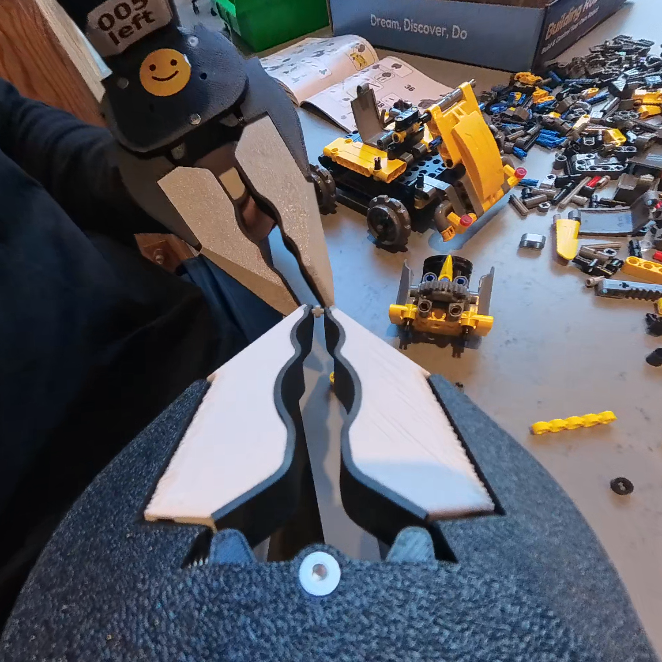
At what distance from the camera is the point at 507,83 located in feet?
1.321

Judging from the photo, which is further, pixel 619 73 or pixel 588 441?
pixel 619 73

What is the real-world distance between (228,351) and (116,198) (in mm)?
166

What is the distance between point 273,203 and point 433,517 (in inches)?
6.01

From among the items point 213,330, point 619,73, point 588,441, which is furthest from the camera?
point 619,73

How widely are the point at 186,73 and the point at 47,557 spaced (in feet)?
0.679

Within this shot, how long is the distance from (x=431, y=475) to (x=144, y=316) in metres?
0.227

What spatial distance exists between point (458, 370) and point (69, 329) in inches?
8.93

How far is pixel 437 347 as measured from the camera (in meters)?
0.225

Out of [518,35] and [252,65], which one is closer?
[252,65]

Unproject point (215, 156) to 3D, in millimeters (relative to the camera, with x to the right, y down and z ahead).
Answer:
(-63, -93, 194)

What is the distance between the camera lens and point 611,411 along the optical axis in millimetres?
187

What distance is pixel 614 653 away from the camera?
0.152 feet

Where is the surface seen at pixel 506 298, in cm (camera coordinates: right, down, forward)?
(11.6, -2.1, 23.9)

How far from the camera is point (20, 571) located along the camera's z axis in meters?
0.153

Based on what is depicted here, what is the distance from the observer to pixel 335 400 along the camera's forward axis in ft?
0.705

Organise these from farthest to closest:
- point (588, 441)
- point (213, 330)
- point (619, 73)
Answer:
point (619, 73), point (213, 330), point (588, 441)

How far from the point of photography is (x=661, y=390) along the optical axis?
0.189 metres

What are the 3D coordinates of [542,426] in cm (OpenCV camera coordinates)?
(10.7, 4.9, 18.1)

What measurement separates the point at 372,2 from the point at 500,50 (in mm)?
188

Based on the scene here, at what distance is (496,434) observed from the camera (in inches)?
3.14

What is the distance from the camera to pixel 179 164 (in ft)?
0.593
